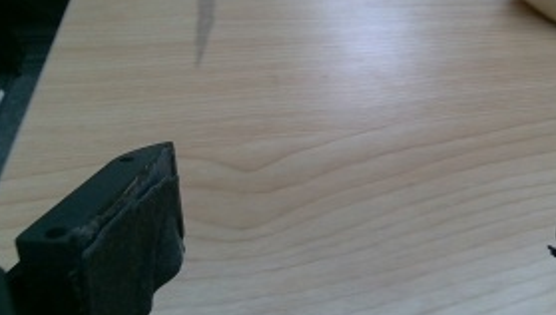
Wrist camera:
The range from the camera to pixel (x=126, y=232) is 76 mm.
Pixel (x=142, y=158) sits 89 mm from the camera.
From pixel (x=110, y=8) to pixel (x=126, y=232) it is 201 mm.
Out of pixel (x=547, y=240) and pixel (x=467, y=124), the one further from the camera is pixel (x=467, y=124).
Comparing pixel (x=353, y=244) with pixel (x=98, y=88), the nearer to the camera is pixel (x=353, y=244).
